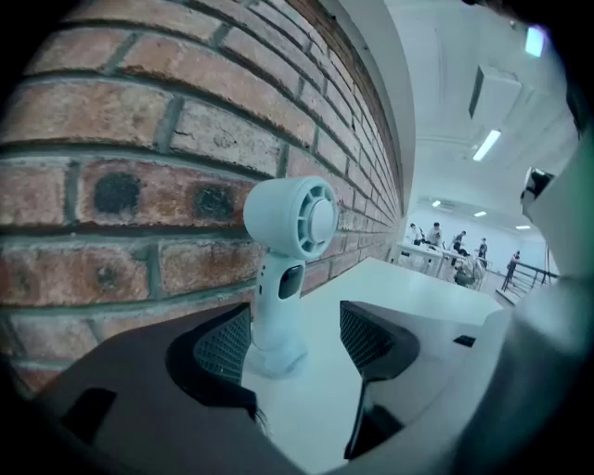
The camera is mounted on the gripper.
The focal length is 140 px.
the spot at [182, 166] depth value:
7.7 cm
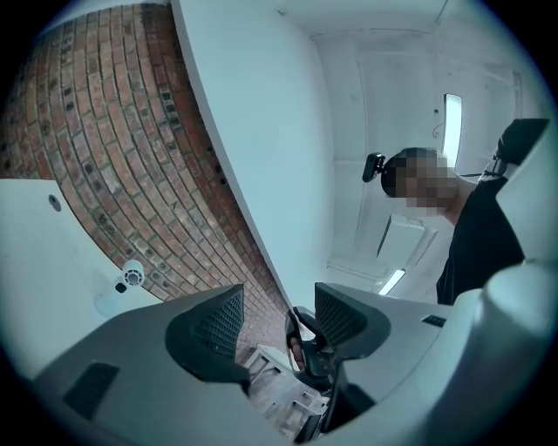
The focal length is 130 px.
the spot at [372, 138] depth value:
122.6 cm
